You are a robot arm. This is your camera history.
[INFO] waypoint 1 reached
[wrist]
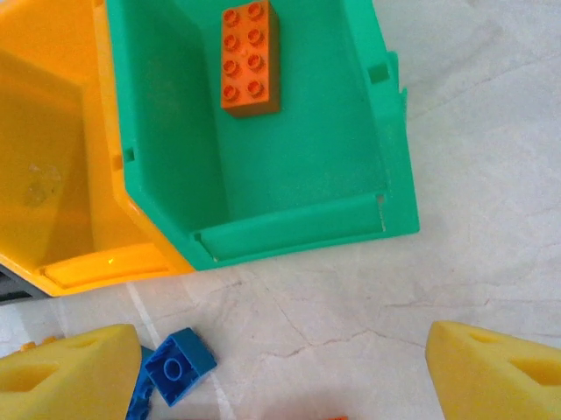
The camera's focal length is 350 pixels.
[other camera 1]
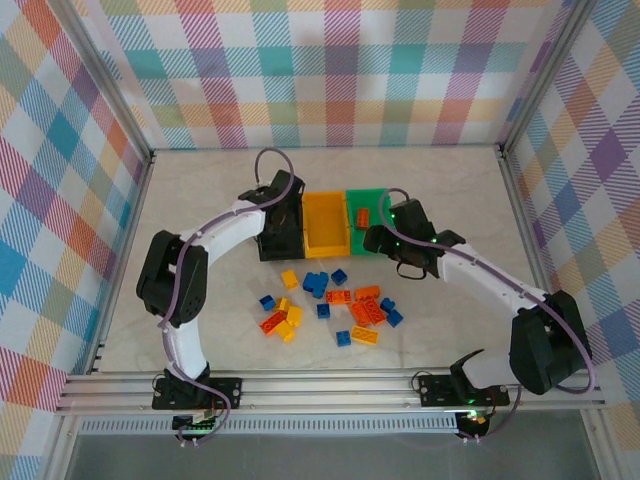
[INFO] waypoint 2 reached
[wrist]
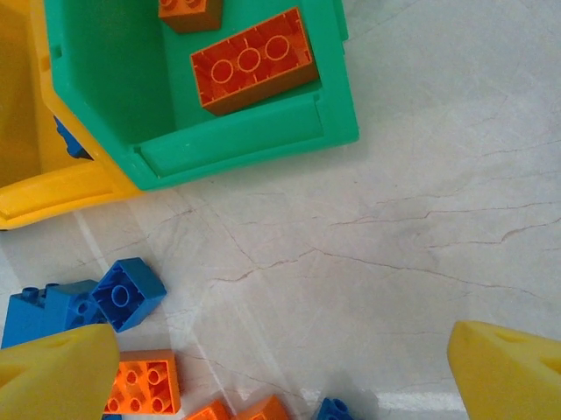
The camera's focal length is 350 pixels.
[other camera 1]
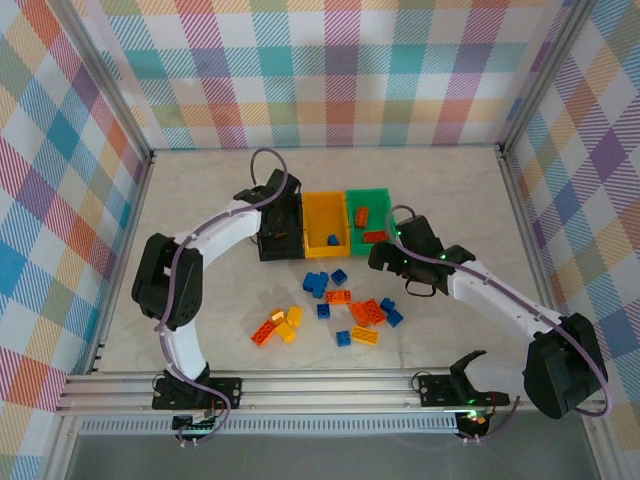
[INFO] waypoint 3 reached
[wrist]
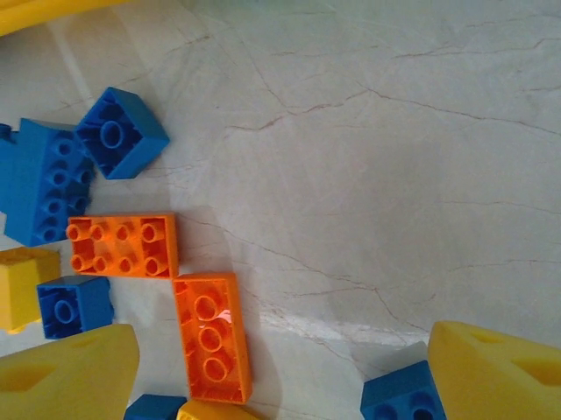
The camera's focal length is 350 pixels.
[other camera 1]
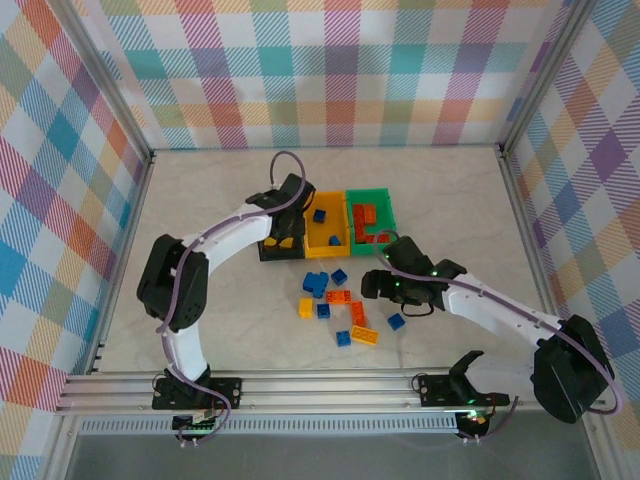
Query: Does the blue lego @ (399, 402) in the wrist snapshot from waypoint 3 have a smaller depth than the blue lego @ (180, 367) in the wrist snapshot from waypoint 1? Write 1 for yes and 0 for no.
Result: 1
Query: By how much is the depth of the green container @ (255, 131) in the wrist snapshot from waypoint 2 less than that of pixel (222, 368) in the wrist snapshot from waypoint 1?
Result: 2.5 inches
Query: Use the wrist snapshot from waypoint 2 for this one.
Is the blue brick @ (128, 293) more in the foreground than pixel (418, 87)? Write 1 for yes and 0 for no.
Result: 0
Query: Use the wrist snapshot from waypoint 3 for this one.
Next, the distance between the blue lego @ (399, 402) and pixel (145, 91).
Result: 7.4 inches
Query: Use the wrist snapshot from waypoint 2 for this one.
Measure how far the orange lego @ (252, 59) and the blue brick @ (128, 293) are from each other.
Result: 6.0 inches
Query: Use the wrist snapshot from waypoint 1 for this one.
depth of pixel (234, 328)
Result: 8.7 inches
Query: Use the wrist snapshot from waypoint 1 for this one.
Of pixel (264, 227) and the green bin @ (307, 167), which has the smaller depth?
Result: Pixel (264, 227)
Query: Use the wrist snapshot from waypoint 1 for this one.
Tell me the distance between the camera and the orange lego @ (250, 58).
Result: 7.9 inches
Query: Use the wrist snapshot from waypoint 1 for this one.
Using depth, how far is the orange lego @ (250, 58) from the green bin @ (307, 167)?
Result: 2.8 inches
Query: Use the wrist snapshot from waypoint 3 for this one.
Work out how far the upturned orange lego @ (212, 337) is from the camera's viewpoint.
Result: 6.9 inches
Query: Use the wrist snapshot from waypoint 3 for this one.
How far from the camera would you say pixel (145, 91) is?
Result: 7.1 inches
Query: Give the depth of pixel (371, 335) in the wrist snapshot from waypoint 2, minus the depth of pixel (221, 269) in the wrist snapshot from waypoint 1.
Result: -1.9 inches
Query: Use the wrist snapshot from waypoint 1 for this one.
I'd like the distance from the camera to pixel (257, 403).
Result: 8.3 inches
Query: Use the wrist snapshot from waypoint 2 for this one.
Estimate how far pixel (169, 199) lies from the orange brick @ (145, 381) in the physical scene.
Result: 4.3 inches
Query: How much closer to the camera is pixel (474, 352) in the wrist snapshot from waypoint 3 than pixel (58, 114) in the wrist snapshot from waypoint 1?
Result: 7.4 inches
